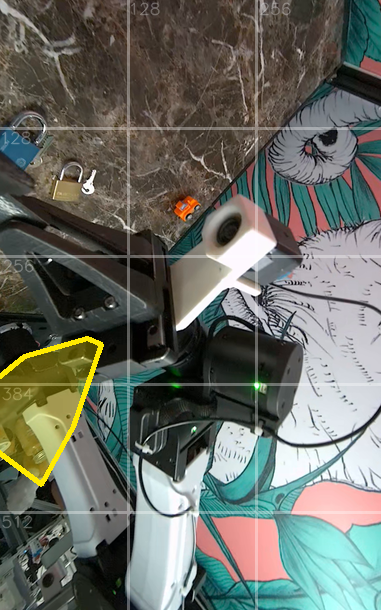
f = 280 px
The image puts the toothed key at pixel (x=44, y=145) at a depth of 30.0 cm.
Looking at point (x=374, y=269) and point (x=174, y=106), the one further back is point (x=374, y=269).
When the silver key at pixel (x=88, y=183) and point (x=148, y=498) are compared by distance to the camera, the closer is point (x=148, y=498).
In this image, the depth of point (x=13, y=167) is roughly 7.6 cm.
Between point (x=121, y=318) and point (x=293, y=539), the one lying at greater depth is point (x=293, y=539).
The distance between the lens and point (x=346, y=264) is 57.9 cm.
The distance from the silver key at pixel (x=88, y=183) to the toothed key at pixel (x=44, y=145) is 7.4 cm.
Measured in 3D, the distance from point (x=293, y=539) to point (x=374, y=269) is 54.2 cm.
